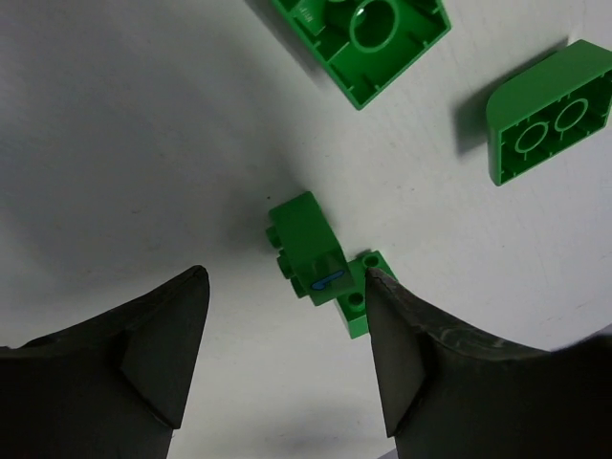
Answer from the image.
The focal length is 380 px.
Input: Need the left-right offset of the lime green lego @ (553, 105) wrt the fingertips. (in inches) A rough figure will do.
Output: 4 to the right
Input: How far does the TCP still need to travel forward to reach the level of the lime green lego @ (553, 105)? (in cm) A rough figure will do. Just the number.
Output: 4
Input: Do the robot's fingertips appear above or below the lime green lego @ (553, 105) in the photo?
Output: below
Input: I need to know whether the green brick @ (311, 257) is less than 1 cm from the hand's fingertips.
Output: no
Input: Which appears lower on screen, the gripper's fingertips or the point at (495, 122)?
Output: the gripper's fingertips
